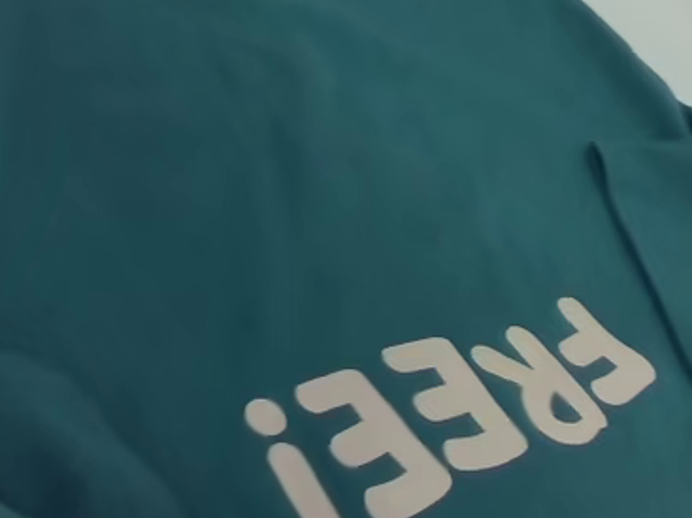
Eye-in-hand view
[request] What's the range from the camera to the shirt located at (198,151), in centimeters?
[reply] 42.9 cm.
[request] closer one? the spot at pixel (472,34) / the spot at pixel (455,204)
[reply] The spot at pixel (455,204).
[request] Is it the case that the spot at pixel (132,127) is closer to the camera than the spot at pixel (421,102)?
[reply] Yes.
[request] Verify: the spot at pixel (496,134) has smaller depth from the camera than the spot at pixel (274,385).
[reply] No.
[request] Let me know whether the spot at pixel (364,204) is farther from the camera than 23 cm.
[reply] Yes.
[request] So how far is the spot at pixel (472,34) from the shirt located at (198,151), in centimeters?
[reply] 19.5 cm.
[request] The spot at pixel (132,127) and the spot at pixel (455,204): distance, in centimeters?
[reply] 13.3 cm.
